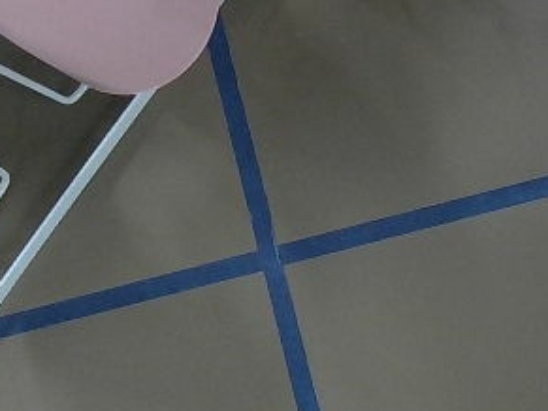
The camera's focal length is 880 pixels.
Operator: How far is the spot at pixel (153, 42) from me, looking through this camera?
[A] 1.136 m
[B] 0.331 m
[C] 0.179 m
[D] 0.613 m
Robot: B
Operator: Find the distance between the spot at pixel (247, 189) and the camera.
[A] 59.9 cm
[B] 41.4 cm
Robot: B
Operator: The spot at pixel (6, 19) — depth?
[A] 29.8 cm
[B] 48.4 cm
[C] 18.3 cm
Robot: A
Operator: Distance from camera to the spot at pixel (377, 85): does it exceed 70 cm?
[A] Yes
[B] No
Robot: B
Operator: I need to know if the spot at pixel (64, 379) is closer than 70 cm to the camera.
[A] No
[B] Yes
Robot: B
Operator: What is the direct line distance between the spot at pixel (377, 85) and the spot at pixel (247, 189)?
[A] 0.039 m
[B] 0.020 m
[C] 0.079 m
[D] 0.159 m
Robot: C
